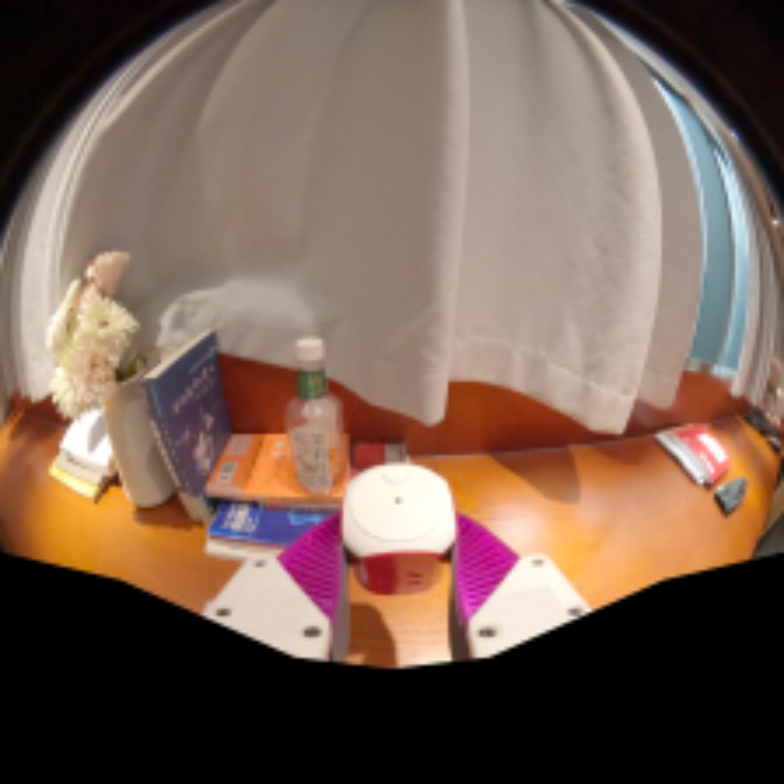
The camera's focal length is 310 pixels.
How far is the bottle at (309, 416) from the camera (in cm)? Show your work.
Physical size ≈ 6.0 cm
Edge pixels: (287, 418), (339, 414)
Size in pixels = √((339 − 287)² + (418 − 414)²) = 52 px
Distance = focal length × physical size / size in pixels = 310 × 6.0 / 52 = 35.8 cm
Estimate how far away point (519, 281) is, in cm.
39.3
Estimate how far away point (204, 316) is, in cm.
39.0
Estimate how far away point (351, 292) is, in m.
0.377
